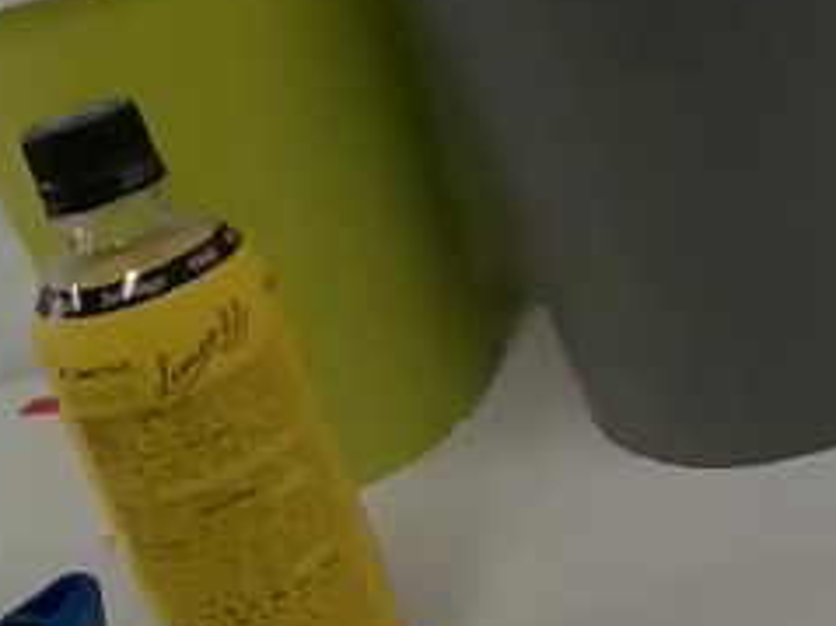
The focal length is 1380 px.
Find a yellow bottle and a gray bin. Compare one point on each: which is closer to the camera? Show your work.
Yellow bottle: pixel (183, 389), depth ≈ 34.0 cm
Gray bin: pixel (708, 85), depth ≈ 43.8 cm
Compare the depths: 34.0 < 43.8
Answer: yellow bottle
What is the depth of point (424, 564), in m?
0.496
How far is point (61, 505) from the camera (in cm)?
62.0
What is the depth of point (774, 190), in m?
0.456
